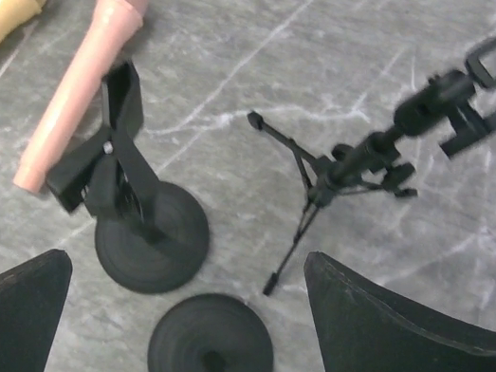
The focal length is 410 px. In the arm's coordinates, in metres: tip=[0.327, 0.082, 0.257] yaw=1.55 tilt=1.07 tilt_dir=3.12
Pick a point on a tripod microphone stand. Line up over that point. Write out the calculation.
Tripod microphone stand: pixel (439, 102)
Spot straight below the gripper: (196, 280)
Offset right in the picture: about 0.112 m
Offset up in the picture: about 0.071 m
Picture right, in the arm's axes = (cos(yaw), sin(yaw)) = (cos(1.55), sin(1.55)) = (0.021, 1.000)
Picture up, in the arm's axes = (-sin(yaw), cos(yaw)) = (-1.000, 0.021)
Move = offset right * picture right + offset up * picture up = 0.112 * (0.021, 1.000) + 0.071 * (-1.000, 0.021) = (-0.069, 0.113) m
New position = tip + move = (0.327, 0.082) + (-0.069, 0.113) = (0.258, 0.195) m
Distance to move = sqrt((-0.069)^2 + 0.113^2) = 0.132 m
Lined up before moving (within 0.02 m)? 0.132 >= 0.02, so no
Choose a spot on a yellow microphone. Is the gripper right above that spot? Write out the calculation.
Yellow microphone: pixel (12, 4)
Spot straight below the gripper: (196, 280)
Offset right in the picture: about -0.183 m
Offset up in the picture: about 0.269 m
Picture right, in the arm's axes = (cos(yaw), sin(yaw)) = (cos(1.55), sin(1.55)) = (0.021, 1.000)
Picture up, in the arm's axes = (-sin(yaw), cos(yaw)) = (-1.000, 0.021)
Move = offset right * picture right + offset up * picture up = -0.183 * (0.021, 1.000) + 0.269 * (-1.000, 0.021) = (-0.273, -0.177) m
New position = tip + move = (0.327, 0.082) + (-0.273, -0.177) = (0.054, -0.095) m
Distance to move = sqrt((-0.273)^2 + (-0.177)^2) = 0.325 m
Lined up (within 0.02 m)? 0.325 >= 0.02, so no
